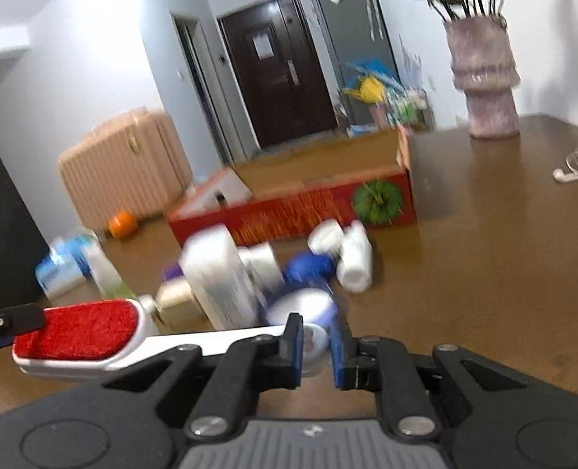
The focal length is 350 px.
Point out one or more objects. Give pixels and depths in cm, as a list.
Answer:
- white cylindrical container (215, 275): 28.4 cm
- open red cardboard box (314, 205): 40.7 cm
- blue-rimmed lid (309, 304): 31.8 cm

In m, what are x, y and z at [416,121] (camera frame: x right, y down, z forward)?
(0.788, -0.710, 2.026)

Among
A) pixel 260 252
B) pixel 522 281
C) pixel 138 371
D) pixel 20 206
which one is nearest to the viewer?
pixel 138 371

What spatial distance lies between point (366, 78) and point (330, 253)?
104.07 inches

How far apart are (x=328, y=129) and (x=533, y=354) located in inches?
194.81

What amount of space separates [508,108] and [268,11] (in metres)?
4.655

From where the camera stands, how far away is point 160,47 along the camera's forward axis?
2.838 meters

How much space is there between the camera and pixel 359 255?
32.4cm

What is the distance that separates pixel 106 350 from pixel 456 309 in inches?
9.65

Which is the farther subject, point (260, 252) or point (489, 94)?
point (489, 94)

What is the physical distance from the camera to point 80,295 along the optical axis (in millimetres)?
541

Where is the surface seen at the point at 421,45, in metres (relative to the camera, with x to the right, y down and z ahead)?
(0.736, -1.085, 1.706)

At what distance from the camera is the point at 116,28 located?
2.459m

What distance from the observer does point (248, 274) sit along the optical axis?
349 millimetres

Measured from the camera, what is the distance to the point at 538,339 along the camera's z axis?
0.193 m

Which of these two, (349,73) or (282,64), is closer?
(349,73)

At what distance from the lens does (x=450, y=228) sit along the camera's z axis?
1.174 feet

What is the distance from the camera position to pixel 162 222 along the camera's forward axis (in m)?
0.733
